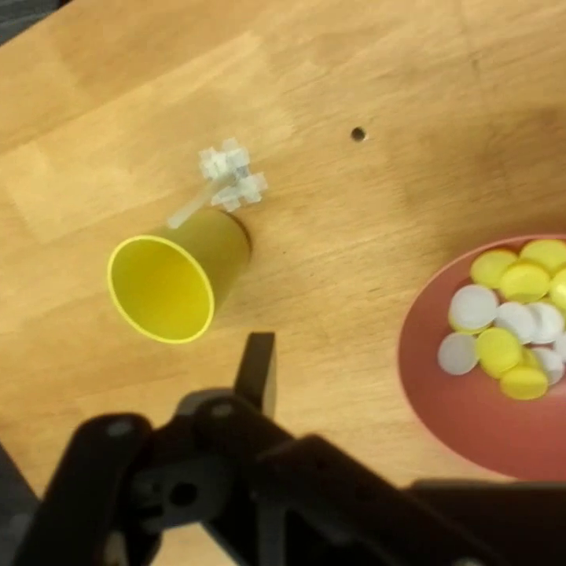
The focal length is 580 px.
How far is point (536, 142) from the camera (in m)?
0.34
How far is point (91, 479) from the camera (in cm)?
9.4
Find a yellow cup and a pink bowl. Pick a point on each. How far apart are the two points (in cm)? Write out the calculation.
Yellow cup: pixel (175, 303), depth ≈ 41.4 cm
Pink bowl: pixel (531, 439), depth ≈ 38.2 cm
Gap across the image ≈ 25.9 cm
Depth gap = 41.4 - 38.2 = 3.2 cm
Straight-line distance = √(gap across the image² + depth gap²) = √(25.9² + 3.2²) = 26.1 cm
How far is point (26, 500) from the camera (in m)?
2.12
